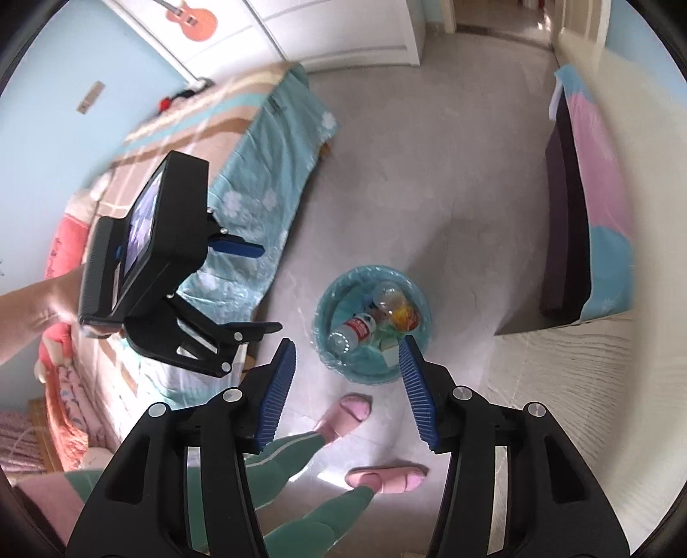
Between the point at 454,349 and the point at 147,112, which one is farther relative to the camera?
the point at 147,112

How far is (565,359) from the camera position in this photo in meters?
0.271

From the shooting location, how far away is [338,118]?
106.7cm

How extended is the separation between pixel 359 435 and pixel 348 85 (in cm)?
158.0

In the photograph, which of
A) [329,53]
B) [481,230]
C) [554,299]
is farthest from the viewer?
[329,53]

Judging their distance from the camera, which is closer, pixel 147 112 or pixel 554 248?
pixel 554 248

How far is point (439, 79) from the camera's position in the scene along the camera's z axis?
96.0cm

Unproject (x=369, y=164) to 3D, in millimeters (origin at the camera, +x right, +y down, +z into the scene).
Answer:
(92, -448, 951)

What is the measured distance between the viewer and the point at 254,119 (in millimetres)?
605

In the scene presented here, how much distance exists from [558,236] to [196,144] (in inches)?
47.49

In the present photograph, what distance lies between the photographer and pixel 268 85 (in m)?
0.625

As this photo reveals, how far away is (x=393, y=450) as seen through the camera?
2.306 ft

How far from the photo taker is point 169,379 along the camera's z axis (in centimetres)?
53.5

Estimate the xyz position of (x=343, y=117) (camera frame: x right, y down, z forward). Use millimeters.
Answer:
(-9, -755, 1060)

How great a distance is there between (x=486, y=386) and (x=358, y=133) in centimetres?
105.0

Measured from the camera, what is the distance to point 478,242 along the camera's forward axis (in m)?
0.755

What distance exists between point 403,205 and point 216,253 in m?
0.615
